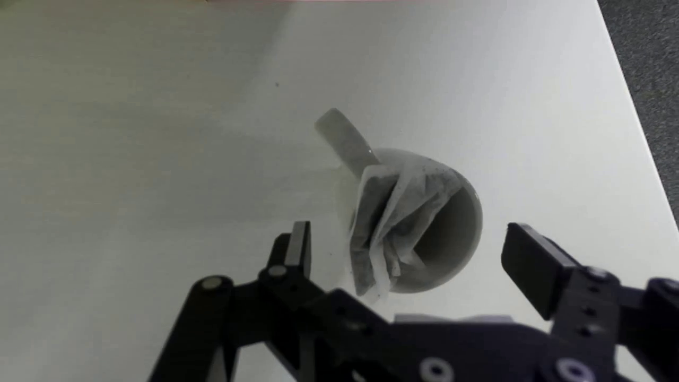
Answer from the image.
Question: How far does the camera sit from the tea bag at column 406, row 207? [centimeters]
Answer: 16.5 centimeters.

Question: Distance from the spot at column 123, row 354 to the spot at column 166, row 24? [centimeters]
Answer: 26.1 centimeters.

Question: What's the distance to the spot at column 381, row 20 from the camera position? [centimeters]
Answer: 27.0 centimeters.

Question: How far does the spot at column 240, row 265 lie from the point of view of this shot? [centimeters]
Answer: 31.2 centimeters.

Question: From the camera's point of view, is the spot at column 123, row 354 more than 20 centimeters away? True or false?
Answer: True.

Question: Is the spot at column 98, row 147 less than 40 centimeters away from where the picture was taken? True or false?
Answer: True.

